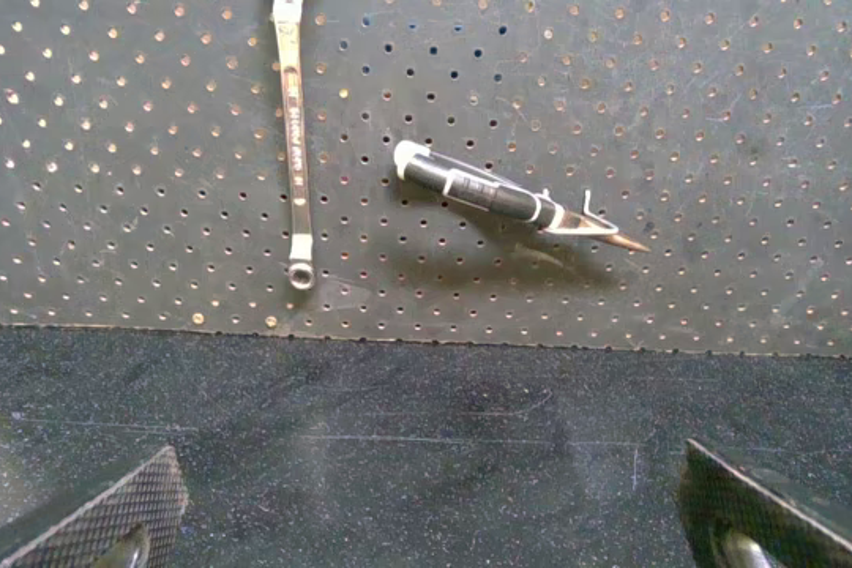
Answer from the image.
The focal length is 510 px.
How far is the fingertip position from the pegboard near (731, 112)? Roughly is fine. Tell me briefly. About 32 cm straight-line.
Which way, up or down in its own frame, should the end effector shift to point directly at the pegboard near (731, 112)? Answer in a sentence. Move the gripper up.
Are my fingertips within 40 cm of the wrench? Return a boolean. True
